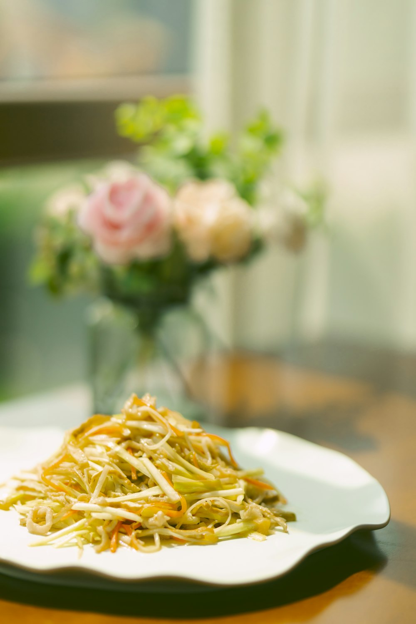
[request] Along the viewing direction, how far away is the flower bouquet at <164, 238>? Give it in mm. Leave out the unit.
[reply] 842
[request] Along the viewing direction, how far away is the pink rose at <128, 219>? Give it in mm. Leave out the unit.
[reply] 832
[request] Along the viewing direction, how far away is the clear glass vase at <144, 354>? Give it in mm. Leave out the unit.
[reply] 919
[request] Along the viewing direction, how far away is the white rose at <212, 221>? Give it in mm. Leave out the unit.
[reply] 837
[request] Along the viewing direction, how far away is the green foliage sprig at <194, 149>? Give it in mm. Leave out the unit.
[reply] 916
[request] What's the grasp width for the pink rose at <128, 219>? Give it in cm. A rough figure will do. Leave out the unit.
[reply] 7
